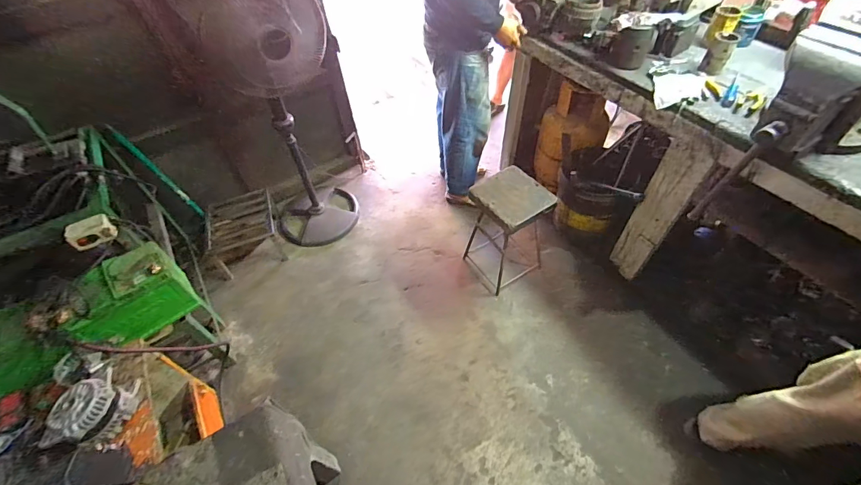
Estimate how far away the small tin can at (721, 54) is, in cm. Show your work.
Edges: (733, 32), (707, 75)
True span ≈ 15.6 cm
Span in pixels = √((733 − 707)² + (75 − 32)²) = 50 px
Focal length ≈ 390 px
Distance = focal length × true span / span in pixels = 390 × 15.6 / 50 = 121.7 cm
